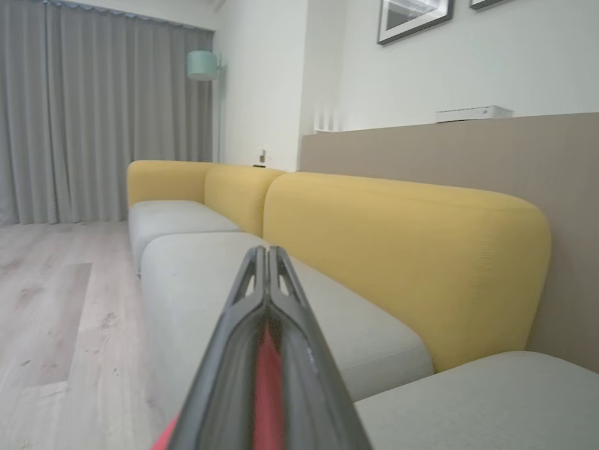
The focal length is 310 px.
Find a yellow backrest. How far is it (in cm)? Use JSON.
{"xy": [437, 249], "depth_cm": 75.4}
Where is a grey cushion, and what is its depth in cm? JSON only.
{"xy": [193, 262], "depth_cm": 106.7}
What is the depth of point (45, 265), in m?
1.90
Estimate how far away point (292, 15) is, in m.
1.85
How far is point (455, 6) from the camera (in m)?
1.25
